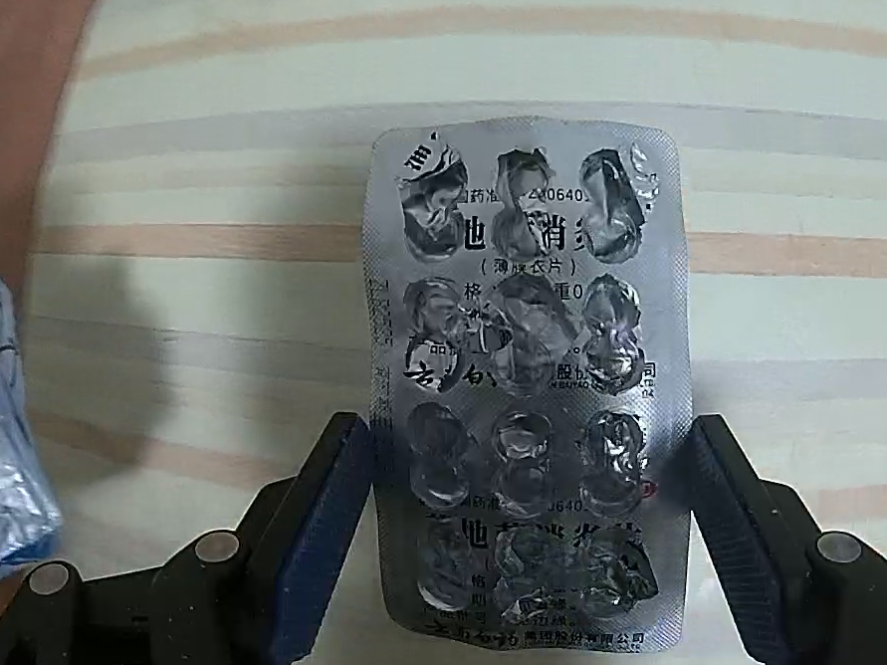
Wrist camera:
Operator: Can the hand, opened 0.08 metres, get around the silvery foil blister sheet near (522, 249)?
Robot: Yes.
